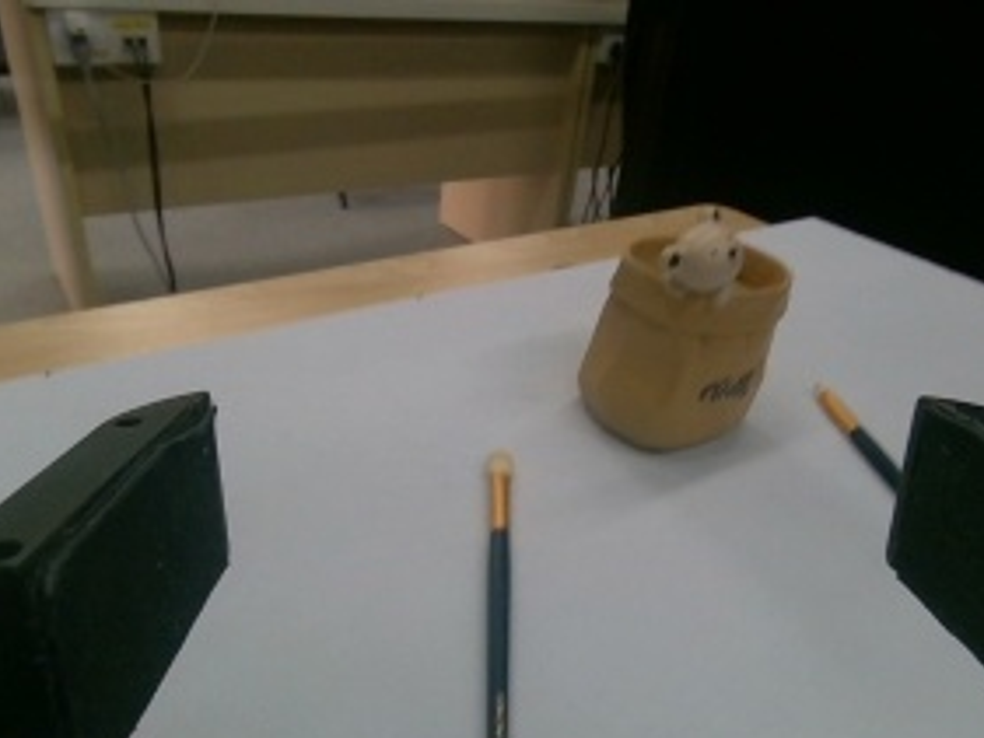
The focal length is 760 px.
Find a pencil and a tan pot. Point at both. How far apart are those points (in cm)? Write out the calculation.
Pencil: pixel (838, 410), depth ≈ 37.5 cm
Tan pot: pixel (677, 348), depth ≈ 31.3 cm
Offset across the image ≈ 9.9 cm
Depth offset = 37.5 - 31.3 = 6.2 cm
Total distance = sqrt(offset across the image^2 + depth offset^2) = sqrt(9.9^2 + 6.2^2) = 11.7 cm
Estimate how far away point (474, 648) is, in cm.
24.3
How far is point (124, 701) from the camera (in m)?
0.074
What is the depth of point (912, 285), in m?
0.539
